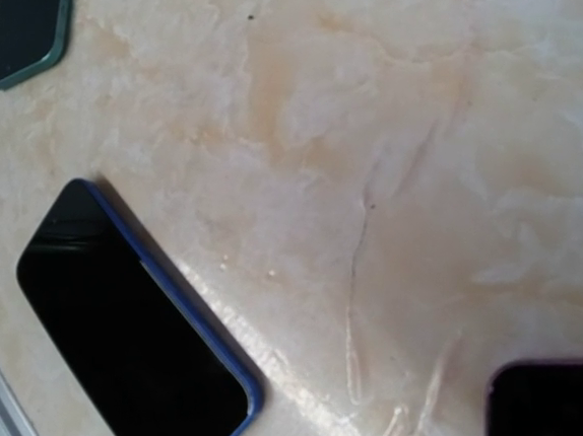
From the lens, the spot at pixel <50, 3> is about 11.2 inches away.
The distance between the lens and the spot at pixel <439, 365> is 6.8 inches.
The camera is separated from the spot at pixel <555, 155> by 6.5 inches.
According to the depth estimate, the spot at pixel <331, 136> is 8.0 inches from the camera.
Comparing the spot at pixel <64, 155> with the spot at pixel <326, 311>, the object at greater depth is the spot at pixel <64, 155>.
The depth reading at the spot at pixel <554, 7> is 6.8 inches.
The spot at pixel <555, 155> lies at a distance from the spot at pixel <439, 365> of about 3.3 inches.
